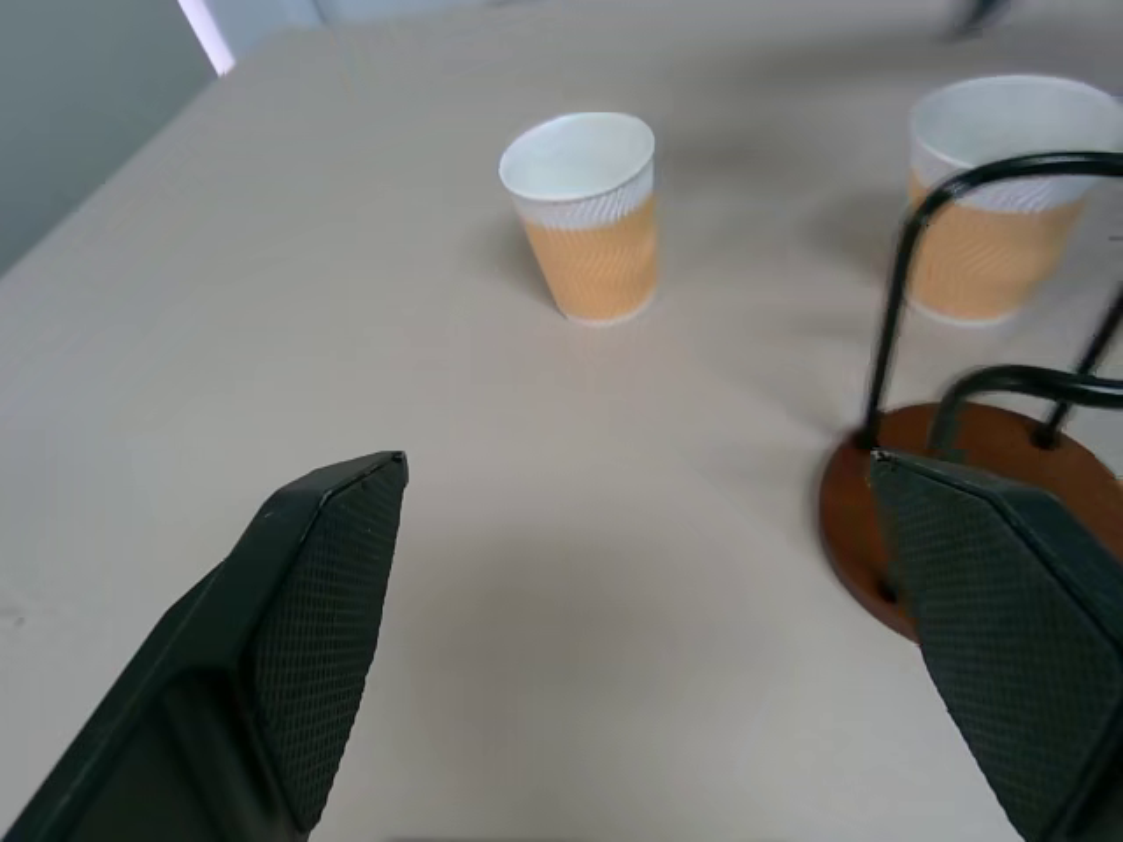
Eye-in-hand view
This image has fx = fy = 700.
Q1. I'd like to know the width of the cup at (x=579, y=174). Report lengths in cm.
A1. Roughly 6.1 cm

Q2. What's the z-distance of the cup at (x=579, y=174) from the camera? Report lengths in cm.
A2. Roughly 34.5 cm

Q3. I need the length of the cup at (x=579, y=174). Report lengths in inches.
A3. Roughly 4.0 in

